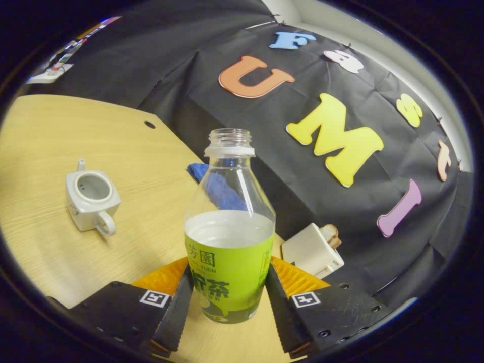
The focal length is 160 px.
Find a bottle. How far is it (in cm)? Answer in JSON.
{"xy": [229, 226], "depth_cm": 9.3}
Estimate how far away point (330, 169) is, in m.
0.531
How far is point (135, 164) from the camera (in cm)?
36.7
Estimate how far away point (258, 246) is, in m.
0.094
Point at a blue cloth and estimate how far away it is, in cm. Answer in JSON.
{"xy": [227, 199], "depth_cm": 9.7}
